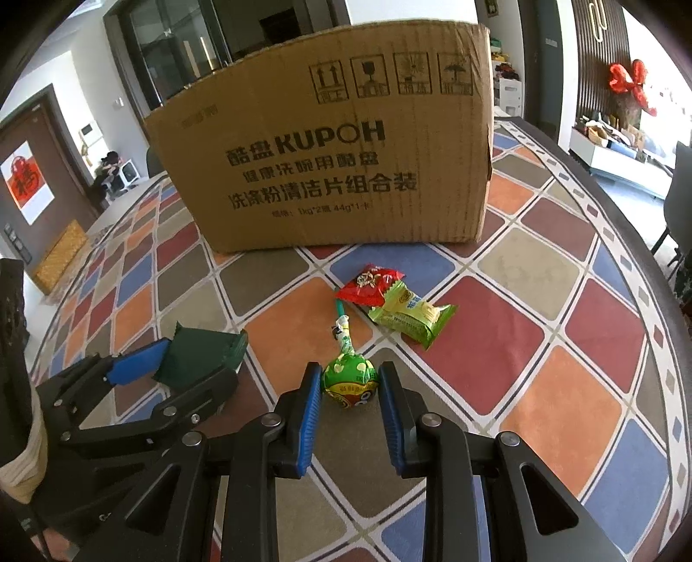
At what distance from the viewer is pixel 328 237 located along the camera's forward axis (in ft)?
0.65

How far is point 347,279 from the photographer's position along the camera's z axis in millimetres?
184

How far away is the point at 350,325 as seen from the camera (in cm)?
16.0

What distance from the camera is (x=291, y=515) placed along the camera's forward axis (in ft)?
0.32

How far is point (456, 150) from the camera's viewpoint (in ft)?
0.40

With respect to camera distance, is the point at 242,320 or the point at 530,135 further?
the point at 530,135

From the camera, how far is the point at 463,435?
0.211 ft

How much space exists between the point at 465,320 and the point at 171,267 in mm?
291

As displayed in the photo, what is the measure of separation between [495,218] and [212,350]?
238 mm

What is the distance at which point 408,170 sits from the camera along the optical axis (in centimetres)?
14.0

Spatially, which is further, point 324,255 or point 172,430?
point 324,255

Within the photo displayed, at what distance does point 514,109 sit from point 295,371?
3699 mm

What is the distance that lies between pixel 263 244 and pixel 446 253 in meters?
0.14

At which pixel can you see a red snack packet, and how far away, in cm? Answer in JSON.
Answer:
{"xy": [370, 285], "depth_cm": 15.4}

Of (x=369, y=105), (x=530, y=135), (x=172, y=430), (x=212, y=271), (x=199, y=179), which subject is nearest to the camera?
(x=172, y=430)

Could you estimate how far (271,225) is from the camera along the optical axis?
0.19 meters

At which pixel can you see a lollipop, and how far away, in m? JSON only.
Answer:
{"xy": [349, 382], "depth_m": 0.105}

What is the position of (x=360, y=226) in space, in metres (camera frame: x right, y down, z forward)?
(0.008, -0.050, 0.183)

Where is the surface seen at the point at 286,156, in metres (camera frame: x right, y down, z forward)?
(-0.038, -0.087, 0.144)
